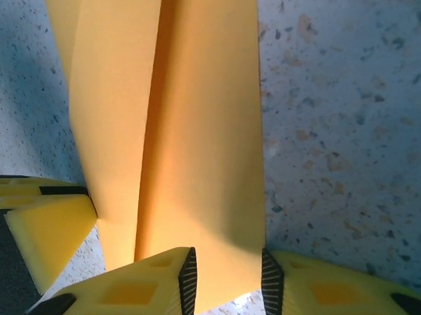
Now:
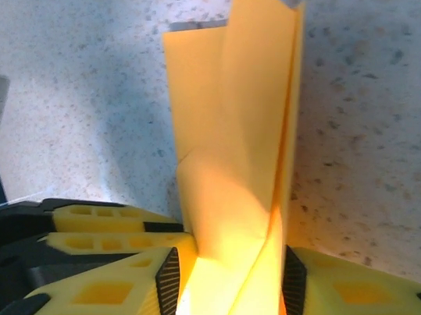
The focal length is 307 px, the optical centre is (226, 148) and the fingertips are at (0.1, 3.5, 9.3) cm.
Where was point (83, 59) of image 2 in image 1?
out of view
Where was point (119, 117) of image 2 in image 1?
[20, 92]
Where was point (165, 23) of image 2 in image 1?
out of view
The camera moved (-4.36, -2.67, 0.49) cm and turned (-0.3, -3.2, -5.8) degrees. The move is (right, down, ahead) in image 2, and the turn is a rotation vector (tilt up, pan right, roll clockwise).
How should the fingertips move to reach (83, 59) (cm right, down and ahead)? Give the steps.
Same point in image 1: out of view, so can't triangulate
Depth by eye ≈ 19.1 cm
Right of the camera = (x − centre x) × depth ÷ focal length = (83 − 226) × 19.1 ÷ 307 = -8.9 cm
Down from the camera = (y − centre y) × depth ÷ focal length = (59 − 148) × 19.1 ÷ 307 = -5.5 cm
Offset = (right, down, depth) − fingertips = (-8.9, -5.5, 19.1) − (0.1, 3.5, 9.3) = (-9.0, -9.0, 9.8) cm
Between the fingers? no
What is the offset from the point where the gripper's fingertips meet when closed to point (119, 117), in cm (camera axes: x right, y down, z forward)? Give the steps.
Same point in image 1: (20, 92)
Lens distortion: small
Without the rotation = (20, 92) rotated by (0.3, 3.2, 5.8) degrees = (50, 73)
Parallax in x = 50 − 119 = -69 px
Pixels from centre = 50 − 226 = -176 px
Depth = (focal length × move right − pixels from centre × move ahead) ÷ parallax = (307 × (-4.36) − (-176) × 0.49) ÷ (-69) = (-1338.52 − (-86.24)) ÷ (-69) = -1252.28 ÷ (-69) = 18.1 cm
Right of the camera = (x − centre x) × depth ÷ focal length = (119 − 226) × 18.1 ÷ 307 = -6.3 cm
Down from the camera = (y − centre y) × depth ÷ focal length = (117 − 148) × 18.1 ÷ 307 = -1.8 cm
Offset = (right, down, depth) − fingertips = (-6.3, -1.8, 18.1) − (0.1, 3.5, 9.3) = (-6.4, -5.3, 8.8) cm
Between the fingers? no
